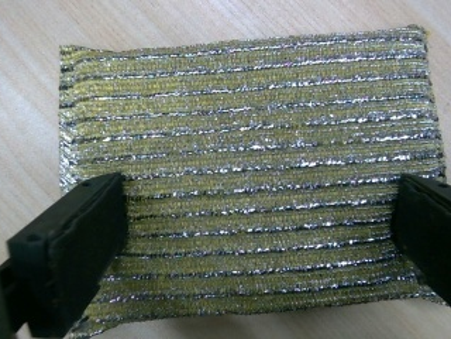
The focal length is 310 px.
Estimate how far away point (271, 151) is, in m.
0.10
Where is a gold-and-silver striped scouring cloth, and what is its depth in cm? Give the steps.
Pixel: (262, 134)
Opposite edges: (126, 186), (441, 160)
Apparent size = √((441 − 126)² + (186 − 160)²) = 316 px
Physical size ≈ 10.3 cm
Depth = focal length × physical size ÷ apparent size = 310 × 10.3 ÷ 316 = 10.1 cm
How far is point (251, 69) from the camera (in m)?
0.11
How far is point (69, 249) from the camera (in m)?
0.06
